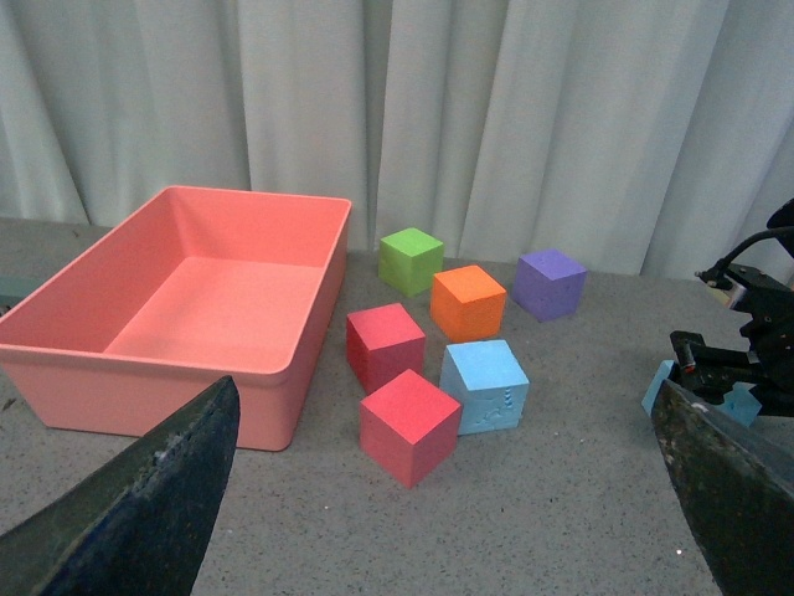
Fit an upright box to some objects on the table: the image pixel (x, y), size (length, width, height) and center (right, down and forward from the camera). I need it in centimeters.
- red cube: [408, 426]; [6.2, 5.9, 6.0]; [1.0, 11.3, 41.1] cm

